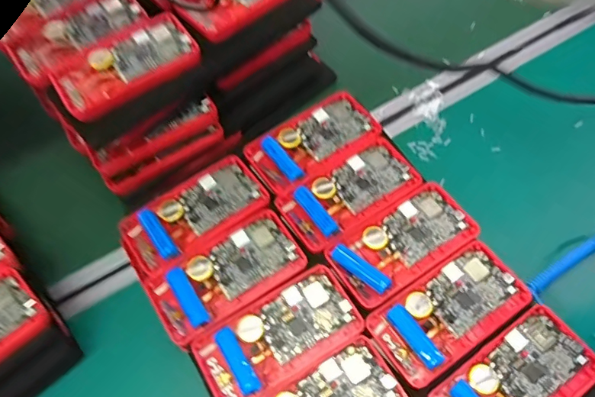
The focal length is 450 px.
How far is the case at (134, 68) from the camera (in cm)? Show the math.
Endpoints: (61, 101), (189, 33)
Real size ≈ 12.6 cm
Size in pixels = √((189 − 61)² + (101 − 33)²) = 145 px
Depth = focal length × real size / size in pixels = 450 × 12.6 / 145 = 39.1 cm
